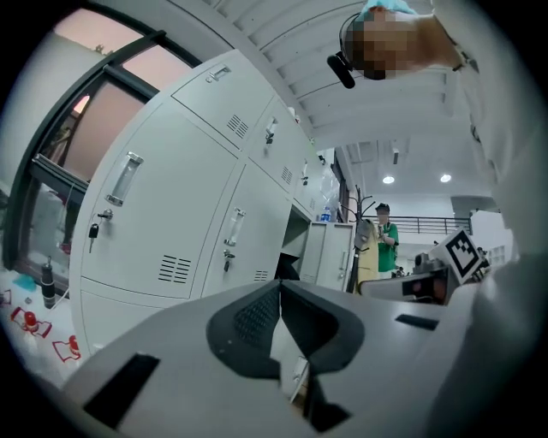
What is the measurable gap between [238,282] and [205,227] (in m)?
0.203

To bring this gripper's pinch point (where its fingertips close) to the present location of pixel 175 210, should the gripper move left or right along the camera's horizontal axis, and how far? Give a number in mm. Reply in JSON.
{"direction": "left", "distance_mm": 232}

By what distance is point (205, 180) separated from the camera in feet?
0.977

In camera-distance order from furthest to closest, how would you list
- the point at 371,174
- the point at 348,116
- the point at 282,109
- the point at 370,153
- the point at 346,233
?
1. the point at 371,174
2. the point at 370,153
3. the point at 348,116
4. the point at 346,233
5. the point at 282,109

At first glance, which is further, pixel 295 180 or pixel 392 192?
pixel 392 192

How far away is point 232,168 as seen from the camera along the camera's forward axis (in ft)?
1.171

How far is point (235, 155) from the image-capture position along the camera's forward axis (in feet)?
1.180

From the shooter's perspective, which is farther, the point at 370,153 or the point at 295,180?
the point at 370,153

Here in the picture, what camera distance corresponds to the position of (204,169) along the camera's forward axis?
29.3cm

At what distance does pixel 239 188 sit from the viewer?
37.9 centimetres

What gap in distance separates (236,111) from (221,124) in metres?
0.091

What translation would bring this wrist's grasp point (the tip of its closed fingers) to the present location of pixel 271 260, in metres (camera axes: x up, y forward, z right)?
(-0.113, 0.391, -0.024)

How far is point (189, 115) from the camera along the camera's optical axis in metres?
0.242

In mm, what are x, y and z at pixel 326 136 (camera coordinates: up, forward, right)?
(1097, 1485, 671)

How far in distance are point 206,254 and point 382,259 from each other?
1.835 meters

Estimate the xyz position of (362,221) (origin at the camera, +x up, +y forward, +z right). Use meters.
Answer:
(-0.032, 1.176, 0.881)

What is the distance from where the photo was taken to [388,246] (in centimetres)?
127.1

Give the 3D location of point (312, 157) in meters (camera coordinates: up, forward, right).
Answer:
(0.396, 0.776, 0.233)

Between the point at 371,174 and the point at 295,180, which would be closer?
the point at 295,180

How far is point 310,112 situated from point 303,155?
131.9 centimetres

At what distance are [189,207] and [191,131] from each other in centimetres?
19.4

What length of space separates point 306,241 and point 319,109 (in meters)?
1.705

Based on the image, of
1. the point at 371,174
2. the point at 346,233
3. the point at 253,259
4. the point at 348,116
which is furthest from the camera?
the point at 371,174

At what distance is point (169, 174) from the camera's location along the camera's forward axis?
0.759 feet

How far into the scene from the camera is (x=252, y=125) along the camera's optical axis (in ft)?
1.318

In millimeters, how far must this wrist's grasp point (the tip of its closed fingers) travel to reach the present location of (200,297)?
312

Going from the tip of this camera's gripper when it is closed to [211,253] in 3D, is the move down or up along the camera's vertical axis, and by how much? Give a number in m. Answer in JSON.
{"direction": "down", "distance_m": 0.039}
